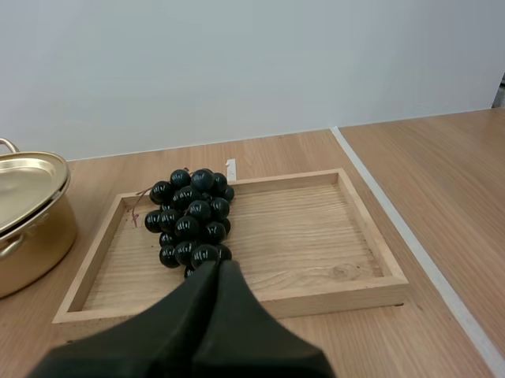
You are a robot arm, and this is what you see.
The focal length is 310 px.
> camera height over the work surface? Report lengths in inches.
8.5 inches
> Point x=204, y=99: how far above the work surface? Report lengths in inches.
2.8 inches
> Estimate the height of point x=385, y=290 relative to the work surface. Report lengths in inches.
0.7 inches
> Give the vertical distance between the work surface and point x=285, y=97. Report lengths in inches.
2.3 inches
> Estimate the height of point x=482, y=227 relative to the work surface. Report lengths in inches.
0.0 inches
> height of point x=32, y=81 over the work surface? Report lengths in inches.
4.9 inches
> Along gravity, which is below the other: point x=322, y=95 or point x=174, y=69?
point x=322, y=95
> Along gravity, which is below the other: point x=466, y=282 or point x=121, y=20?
point x=466, y=282
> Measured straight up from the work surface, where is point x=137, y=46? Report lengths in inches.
6.0 inches
